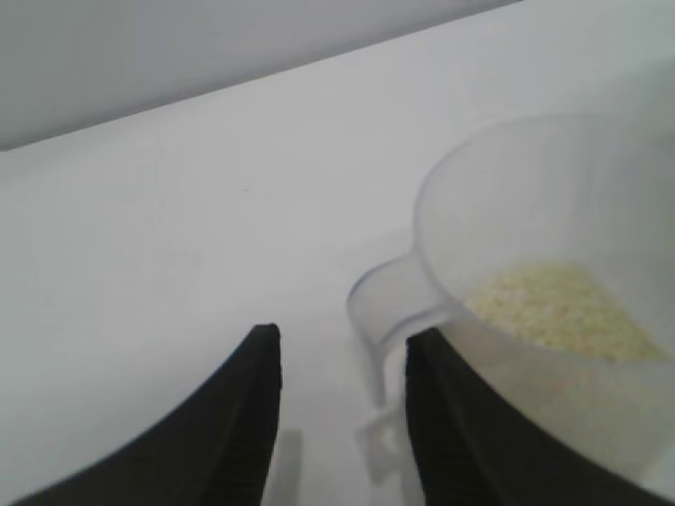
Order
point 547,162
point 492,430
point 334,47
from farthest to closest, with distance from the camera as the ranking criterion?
point 334,47 → point 547,162 → point 492,430

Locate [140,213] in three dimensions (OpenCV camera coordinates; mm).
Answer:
(-95, -12, 256)

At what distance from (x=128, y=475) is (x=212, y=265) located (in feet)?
0.532

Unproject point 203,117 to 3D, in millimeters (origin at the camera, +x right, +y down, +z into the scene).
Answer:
(-80, -69, 309)

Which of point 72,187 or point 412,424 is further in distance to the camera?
point 72,187

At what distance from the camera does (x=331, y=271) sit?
21.2cm

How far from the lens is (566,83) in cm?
27.5

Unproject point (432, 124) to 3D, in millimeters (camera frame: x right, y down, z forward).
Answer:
(44, -56, 269)

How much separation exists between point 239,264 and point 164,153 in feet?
0.331

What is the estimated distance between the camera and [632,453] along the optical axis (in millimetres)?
147

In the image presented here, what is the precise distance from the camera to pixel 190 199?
0.257m

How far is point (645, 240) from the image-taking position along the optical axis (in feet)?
0.655

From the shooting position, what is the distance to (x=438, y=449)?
9.3 centimetres

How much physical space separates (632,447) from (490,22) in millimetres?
264

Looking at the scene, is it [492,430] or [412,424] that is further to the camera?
[412,424]

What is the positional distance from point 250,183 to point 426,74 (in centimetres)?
12.0

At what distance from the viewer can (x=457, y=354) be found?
10.5 centimetres

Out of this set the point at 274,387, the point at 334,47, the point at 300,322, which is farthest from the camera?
the point at 334,47

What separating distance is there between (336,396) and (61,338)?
0.112 metres

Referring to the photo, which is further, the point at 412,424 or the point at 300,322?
the point at 300,322

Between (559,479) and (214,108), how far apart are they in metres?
0.288

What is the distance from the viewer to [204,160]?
0.279m

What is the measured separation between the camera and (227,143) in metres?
0.286
